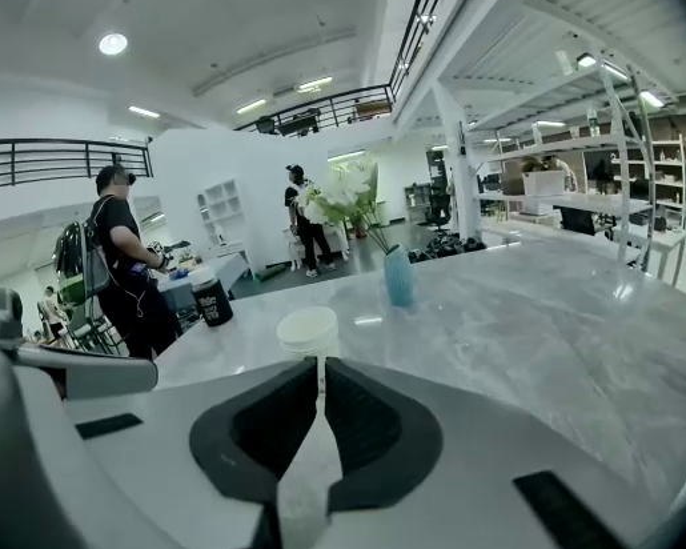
What depth does the camera see the spot at pixel (x=253, y=273) at? Report lengths in m. -> 3.50m or so.
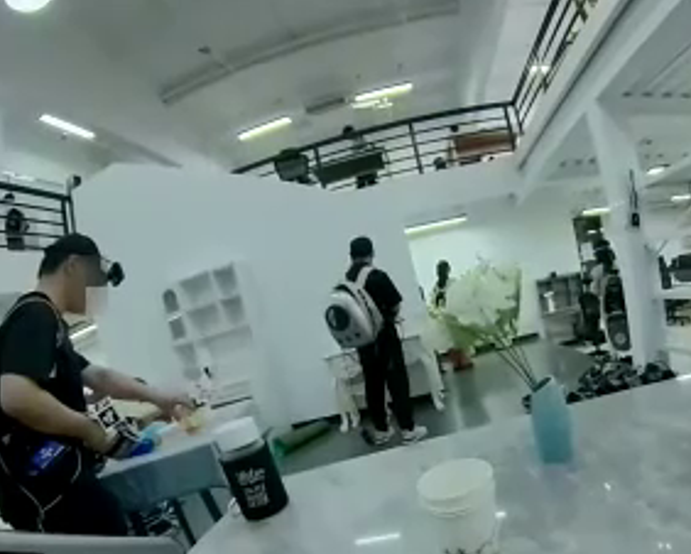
What depth does the camera see the spot at pixel (x=202, y=275) at? Report lengths in m. -> 3.96m or so.
